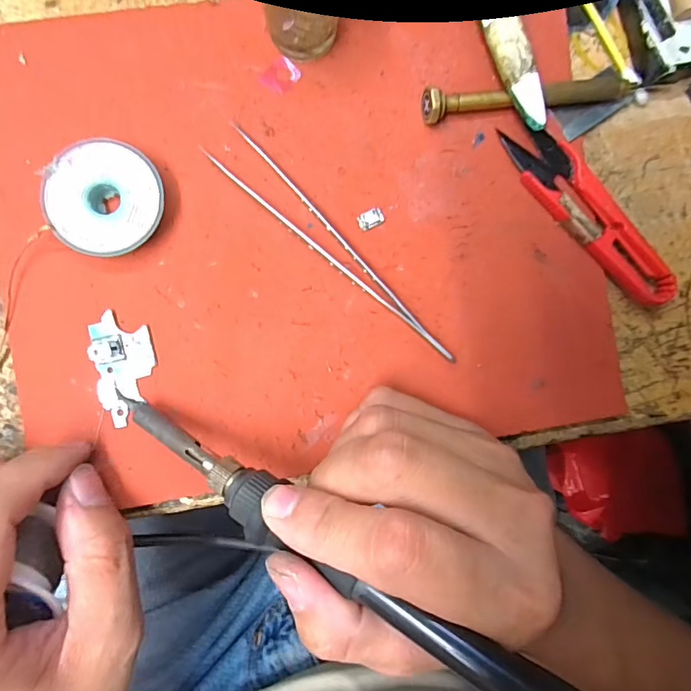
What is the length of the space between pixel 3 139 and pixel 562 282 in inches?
9.56

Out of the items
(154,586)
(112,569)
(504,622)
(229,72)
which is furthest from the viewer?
(154,586)

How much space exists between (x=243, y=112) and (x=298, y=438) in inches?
5.53

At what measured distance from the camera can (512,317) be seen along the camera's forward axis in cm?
21.0

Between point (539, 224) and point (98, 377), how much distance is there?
20.0 cm

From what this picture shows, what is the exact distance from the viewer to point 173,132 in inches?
7.83

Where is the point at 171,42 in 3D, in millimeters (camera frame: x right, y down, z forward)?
(-72, -126, 198)

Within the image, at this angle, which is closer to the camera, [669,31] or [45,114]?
[45,114]

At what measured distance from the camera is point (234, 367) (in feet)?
0.662

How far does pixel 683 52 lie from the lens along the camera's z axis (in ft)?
0.708

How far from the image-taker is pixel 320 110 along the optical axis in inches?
8.01

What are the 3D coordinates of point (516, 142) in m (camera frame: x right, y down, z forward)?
(0.075, -0.089, 0.208)

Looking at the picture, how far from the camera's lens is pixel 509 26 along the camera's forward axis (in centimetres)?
18.6

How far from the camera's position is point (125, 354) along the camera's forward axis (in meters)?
0.197

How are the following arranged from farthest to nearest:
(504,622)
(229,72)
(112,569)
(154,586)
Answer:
(154,586) → (229,72) → (112,569) → (504,622)

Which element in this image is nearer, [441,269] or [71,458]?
[71,458]

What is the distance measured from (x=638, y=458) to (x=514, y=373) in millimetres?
521

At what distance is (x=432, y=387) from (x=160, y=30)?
188mm

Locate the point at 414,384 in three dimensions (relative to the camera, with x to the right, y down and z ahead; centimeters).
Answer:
(3.0, 1.7, 20.8)

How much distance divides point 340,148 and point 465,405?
0.124 metres

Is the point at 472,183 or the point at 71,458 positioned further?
the point at 472,183

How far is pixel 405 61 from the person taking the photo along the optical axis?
0.205 metres

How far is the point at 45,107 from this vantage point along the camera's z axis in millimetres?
194
